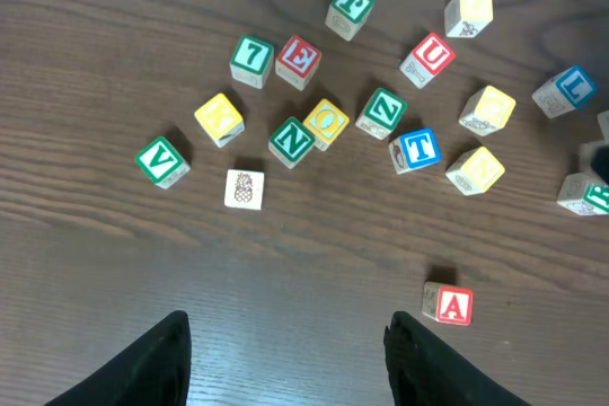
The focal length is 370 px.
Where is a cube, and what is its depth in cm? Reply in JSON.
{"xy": [565, 94], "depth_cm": 32.5}
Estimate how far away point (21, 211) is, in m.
0.321
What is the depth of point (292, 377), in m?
0.323
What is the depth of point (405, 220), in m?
0.339
